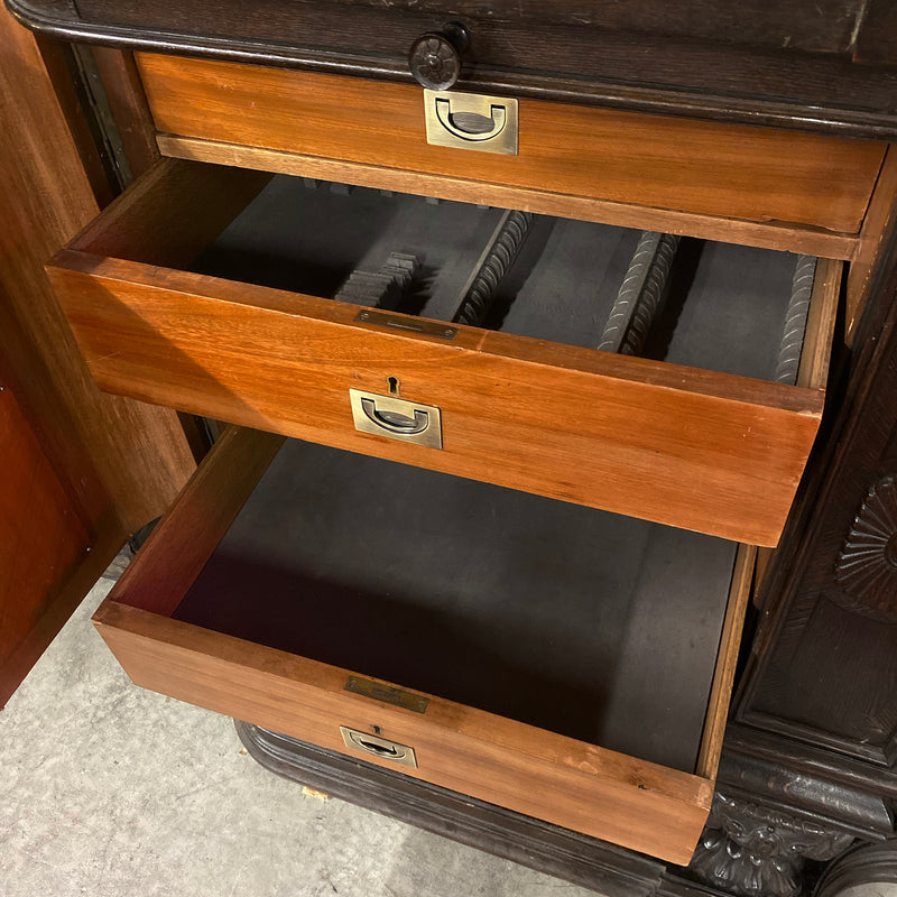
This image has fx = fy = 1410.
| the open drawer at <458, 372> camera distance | 1003mm. |
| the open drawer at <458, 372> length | 590mm. |
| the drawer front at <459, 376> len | 551mm. |
